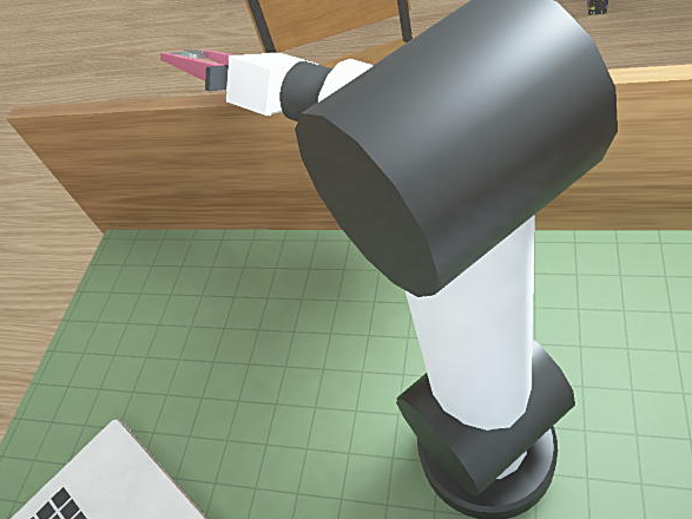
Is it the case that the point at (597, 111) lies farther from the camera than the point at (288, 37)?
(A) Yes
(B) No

(B)

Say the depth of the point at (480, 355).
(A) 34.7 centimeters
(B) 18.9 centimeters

(A)

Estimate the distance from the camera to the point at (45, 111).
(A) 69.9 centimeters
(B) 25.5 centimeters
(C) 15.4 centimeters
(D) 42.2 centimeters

(A)

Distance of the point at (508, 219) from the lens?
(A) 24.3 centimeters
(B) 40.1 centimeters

(A)

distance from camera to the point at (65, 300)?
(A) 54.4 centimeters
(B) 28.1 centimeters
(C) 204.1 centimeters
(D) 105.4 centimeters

(C)

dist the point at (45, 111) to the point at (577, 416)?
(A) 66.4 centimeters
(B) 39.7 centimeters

(A)

